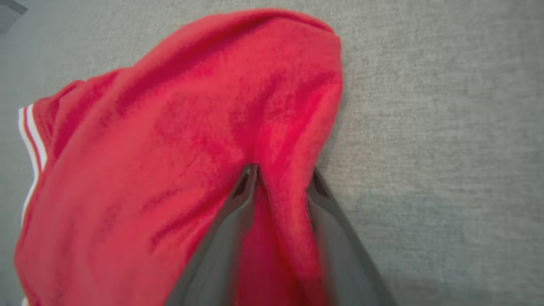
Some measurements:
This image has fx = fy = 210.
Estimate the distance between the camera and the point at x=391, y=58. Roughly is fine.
4 inches
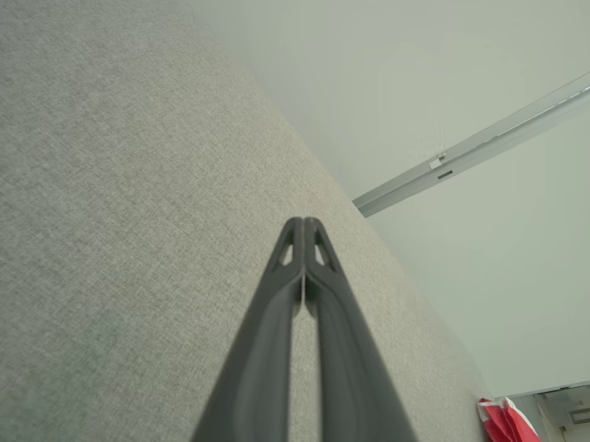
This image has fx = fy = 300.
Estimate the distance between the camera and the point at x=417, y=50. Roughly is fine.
23 inches
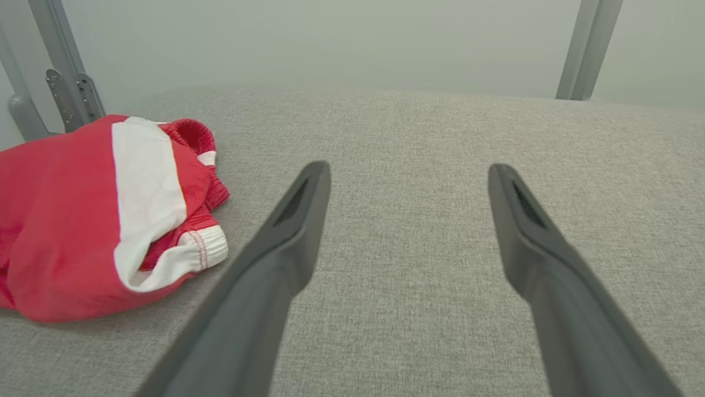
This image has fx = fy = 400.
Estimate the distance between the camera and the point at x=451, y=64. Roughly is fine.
28 inches
